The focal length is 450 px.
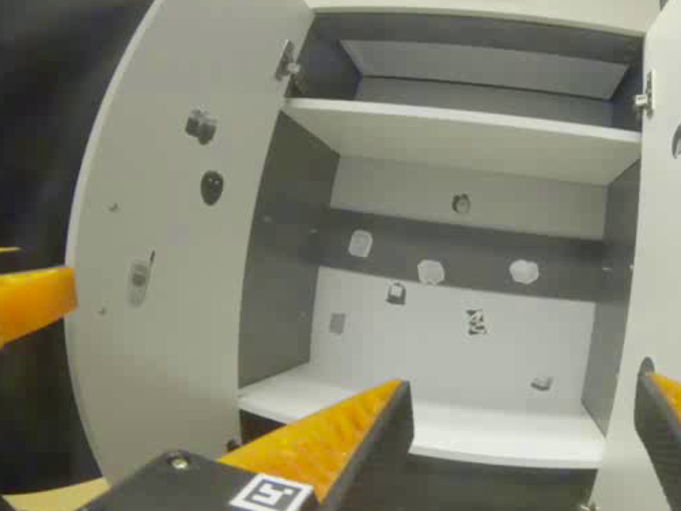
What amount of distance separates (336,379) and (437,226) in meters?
0.364

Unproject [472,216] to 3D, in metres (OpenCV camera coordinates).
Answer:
(0.233, -0.078, 0.740)

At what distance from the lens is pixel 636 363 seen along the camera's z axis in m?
0.344

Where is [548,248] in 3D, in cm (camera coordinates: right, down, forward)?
(35.4, -1.0, 68.3)

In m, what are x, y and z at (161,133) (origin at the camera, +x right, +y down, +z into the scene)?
(-0.182, -0.118, 0.381)

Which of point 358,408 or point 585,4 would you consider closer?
point 358,408

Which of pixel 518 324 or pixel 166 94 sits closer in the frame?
pixel 166 94

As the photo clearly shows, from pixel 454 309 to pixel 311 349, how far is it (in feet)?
0.980

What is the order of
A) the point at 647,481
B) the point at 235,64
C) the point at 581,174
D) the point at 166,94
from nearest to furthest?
the point at 647,481 < the point at 166,94 < the point at 235,64 < the point at 581,174

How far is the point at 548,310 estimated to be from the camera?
2.224 feet

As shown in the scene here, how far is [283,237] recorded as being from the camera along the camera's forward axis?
68.6 centimetres

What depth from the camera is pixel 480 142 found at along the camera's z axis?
568 mm

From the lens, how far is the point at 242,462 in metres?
0.104

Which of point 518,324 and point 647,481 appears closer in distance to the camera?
point 647,481

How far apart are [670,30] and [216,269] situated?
0.600m

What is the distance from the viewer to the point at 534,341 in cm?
68.5

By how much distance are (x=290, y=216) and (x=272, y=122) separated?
0.187m

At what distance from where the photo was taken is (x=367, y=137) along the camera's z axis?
0.676 metres

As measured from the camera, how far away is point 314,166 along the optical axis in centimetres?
74.7

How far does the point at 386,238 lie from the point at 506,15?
0.481 m

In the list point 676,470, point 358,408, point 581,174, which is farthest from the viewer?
point 581,174

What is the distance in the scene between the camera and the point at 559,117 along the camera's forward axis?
67.3cm

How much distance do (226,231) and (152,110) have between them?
0.198 m
